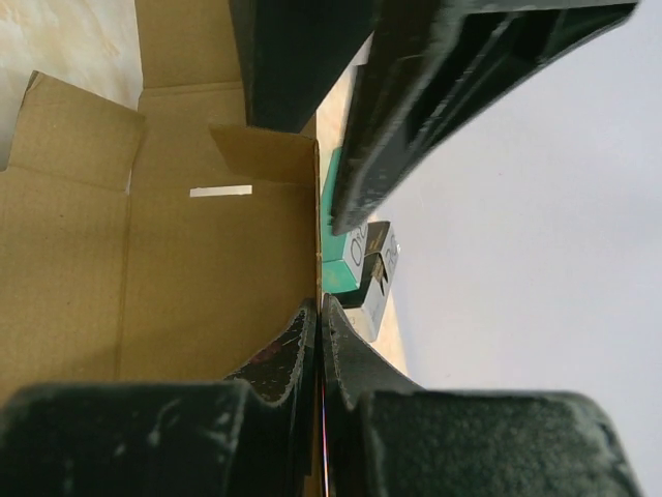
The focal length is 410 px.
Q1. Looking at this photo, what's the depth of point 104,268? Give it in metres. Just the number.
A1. 0.177

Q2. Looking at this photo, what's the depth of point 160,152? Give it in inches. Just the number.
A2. 7.7

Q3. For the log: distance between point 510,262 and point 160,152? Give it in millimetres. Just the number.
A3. 510

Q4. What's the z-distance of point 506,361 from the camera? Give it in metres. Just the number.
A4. 0.598

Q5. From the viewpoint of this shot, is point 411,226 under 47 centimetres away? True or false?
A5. False.

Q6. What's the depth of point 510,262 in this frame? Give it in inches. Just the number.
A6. 22.6

